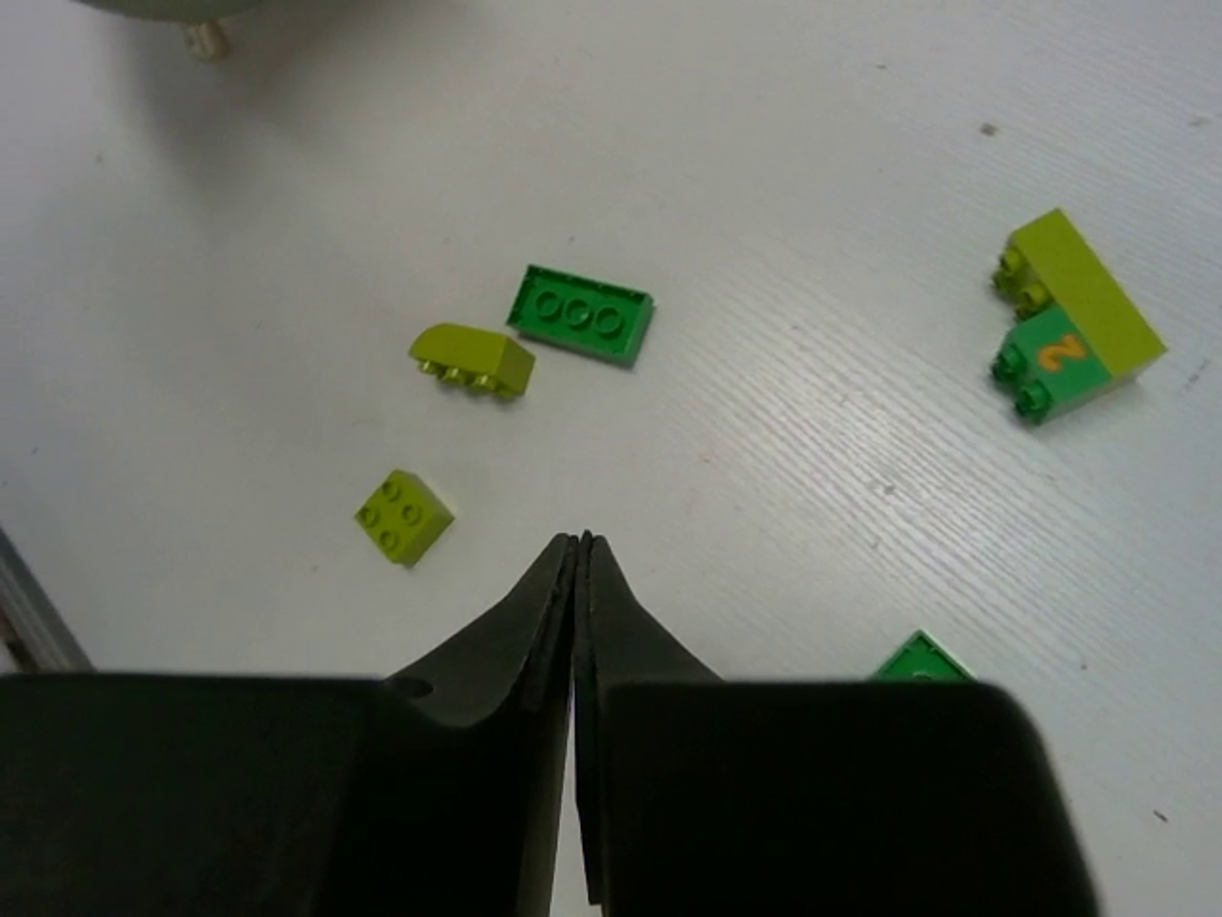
(1) Picture a shutter sliding up over the image from the bottom. Which gets covered first: the yellow-green lego located at <1083, 287> or the yellow-green square located at <403, 518>?
Solution: the yellow-green square
(2) Someone told to hand over the left one of the yellow-green lego located at <1083, 287> and the flat green lego located at <583, 312>, as seen in this photo, gives the yellow-green lego located at <1083, 287>. Was that wrong?
Solution: yes
(3) Which of the yellow-green square located at <403, 518> or the yellow-green slope located at <472, 356> leaves more empty space between itself and the top of the image?
Solution: the yellow-green square
(4) To swap the yellow-green lego located at <1083, 287> and the yellow-green slope located at <472, 356>, which way should someone at the camera slide the yellow-green slope located at <472, 356>, right or left?
Solution: right
